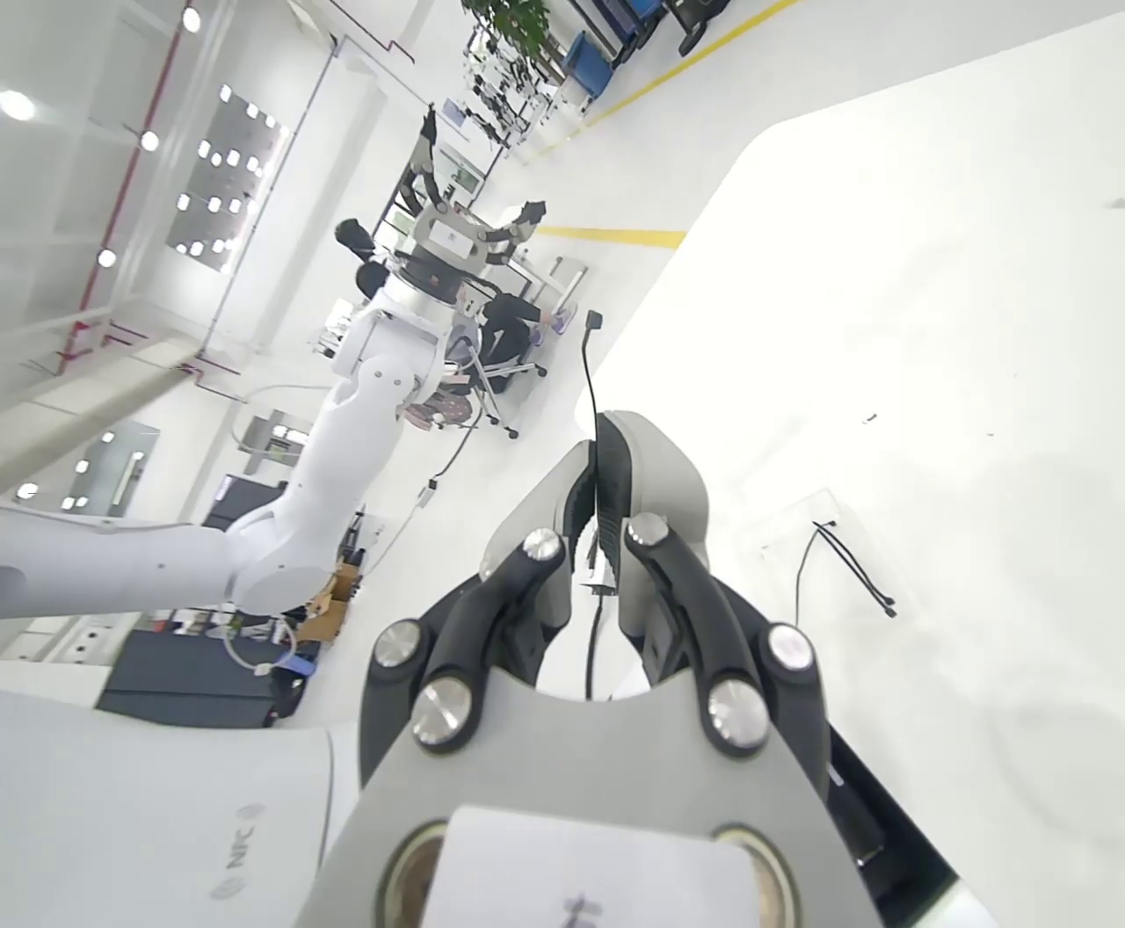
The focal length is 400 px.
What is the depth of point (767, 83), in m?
2.019
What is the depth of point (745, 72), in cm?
222.2
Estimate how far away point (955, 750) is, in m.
0.231
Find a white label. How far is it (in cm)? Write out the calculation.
Location: (505, 868)
Edges: (438, 867), (751, 867)
Size in pixels = 751 - 438 = 313 px
Actual size ~ 3.6 cm
Depth = focal length * actual size / size in pixels = 400 * 3.6 / 313 = 4.6 cm
